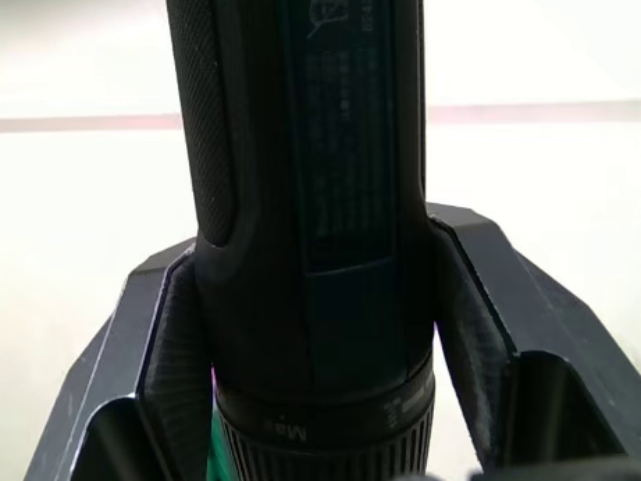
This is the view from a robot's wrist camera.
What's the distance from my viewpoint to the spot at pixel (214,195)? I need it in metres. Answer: Around 0.070 metres.
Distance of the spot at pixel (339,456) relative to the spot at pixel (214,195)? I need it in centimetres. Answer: Around 4.3 centimetres.
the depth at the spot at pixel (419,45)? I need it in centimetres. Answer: Around 6.8 centimetres.
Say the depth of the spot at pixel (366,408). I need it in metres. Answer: Around 0.081 metres.
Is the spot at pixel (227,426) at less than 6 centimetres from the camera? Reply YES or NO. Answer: NO.
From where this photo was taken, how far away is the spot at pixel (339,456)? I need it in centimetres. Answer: Around 8.3 centimetres.
